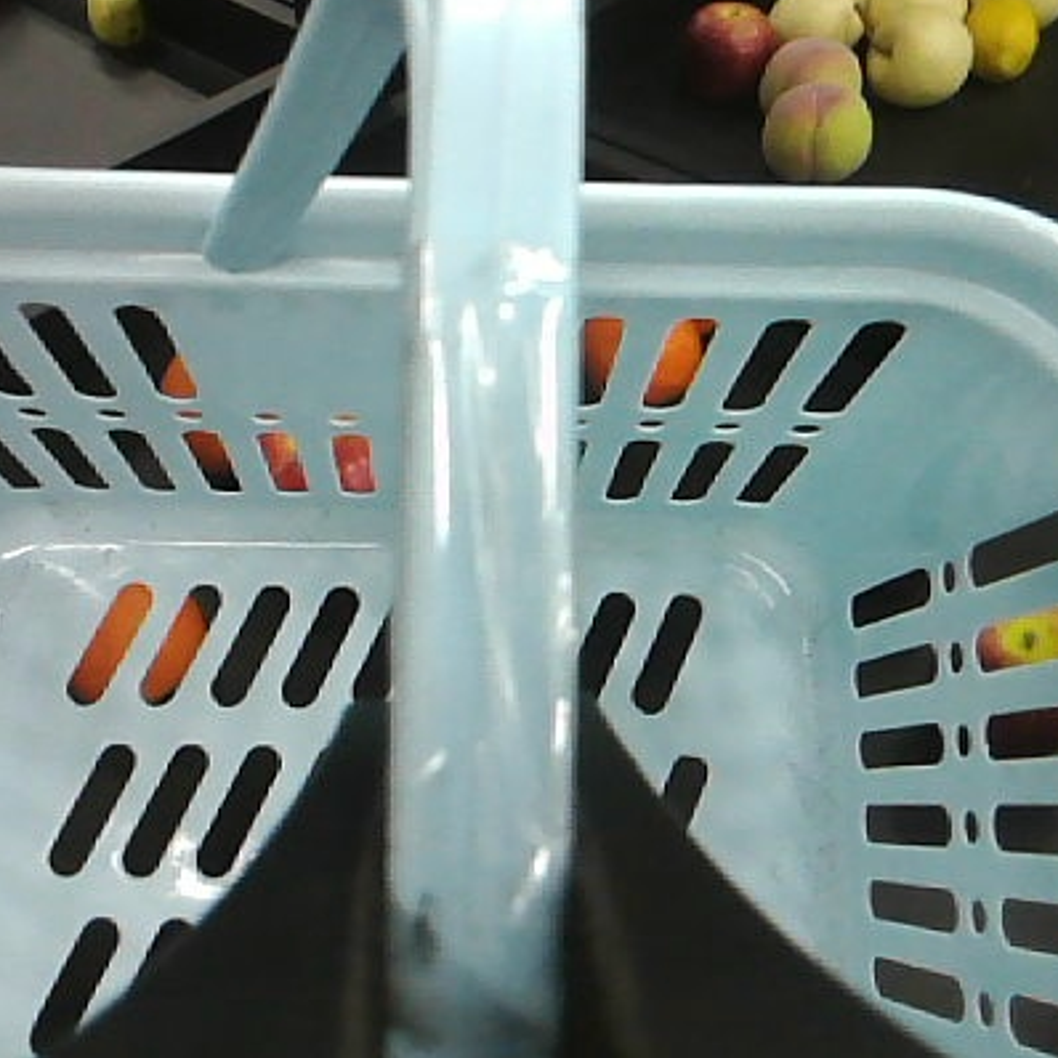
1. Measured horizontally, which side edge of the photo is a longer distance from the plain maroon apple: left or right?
left
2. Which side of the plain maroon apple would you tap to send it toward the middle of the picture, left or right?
right
